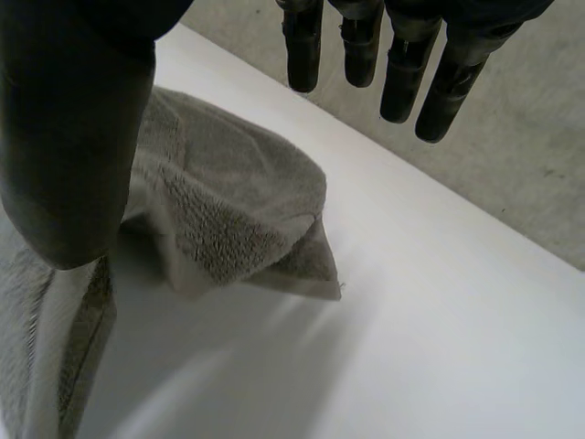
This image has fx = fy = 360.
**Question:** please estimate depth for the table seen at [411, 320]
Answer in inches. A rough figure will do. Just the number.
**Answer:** 13

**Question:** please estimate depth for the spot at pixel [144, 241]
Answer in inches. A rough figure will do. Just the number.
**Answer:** 11

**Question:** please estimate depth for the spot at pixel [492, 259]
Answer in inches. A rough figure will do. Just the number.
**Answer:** 19

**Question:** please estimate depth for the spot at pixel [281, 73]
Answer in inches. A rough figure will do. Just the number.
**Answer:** 30

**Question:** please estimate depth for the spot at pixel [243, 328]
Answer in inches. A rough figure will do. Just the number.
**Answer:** 10

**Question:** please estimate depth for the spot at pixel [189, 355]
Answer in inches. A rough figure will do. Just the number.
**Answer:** 9

